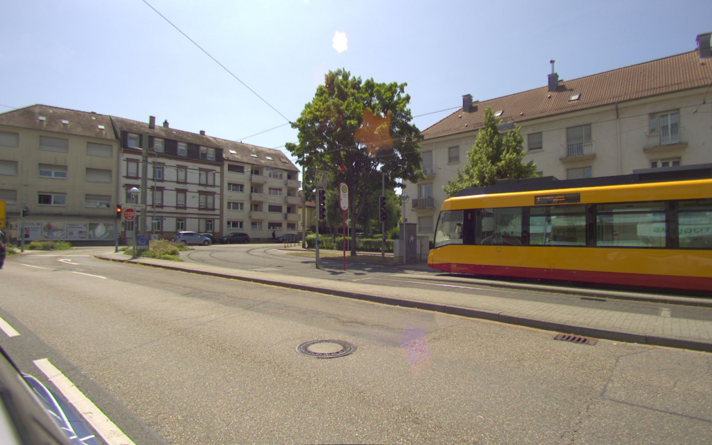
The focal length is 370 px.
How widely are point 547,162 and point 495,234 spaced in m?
15.6

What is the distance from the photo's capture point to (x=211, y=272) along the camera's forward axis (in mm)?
12796

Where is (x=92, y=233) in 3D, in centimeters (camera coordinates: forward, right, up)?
(4336, -3017, -144)

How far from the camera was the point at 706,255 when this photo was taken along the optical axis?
356 inches

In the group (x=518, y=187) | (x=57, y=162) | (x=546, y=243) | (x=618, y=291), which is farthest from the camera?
(x=57, y=162)

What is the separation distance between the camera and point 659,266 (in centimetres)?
961

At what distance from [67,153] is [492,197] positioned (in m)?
47.5

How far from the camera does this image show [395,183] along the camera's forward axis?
952 inches

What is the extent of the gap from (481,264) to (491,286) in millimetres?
1891

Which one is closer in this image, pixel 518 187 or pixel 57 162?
pixel 518 187

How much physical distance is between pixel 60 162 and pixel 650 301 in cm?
5187

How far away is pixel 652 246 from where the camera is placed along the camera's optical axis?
9.73m

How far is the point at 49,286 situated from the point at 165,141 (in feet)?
144

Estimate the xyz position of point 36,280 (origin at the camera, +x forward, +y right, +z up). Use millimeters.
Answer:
(11337, -9610, -1750)

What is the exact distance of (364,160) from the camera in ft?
74.6

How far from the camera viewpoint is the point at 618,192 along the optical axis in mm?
10299

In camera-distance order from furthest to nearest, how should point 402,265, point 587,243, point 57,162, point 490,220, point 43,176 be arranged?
point 43,176
point 57,162
point 402,265
point 490,220
point 587,243

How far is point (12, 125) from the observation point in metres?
39.5

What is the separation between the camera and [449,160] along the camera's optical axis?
32.1m

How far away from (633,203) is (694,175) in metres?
2.52

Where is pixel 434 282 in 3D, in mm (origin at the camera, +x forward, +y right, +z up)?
(11785, 2659, -1907)

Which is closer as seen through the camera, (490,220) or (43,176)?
(490,220)

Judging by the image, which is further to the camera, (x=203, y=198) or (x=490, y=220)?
(x=203, y=198)
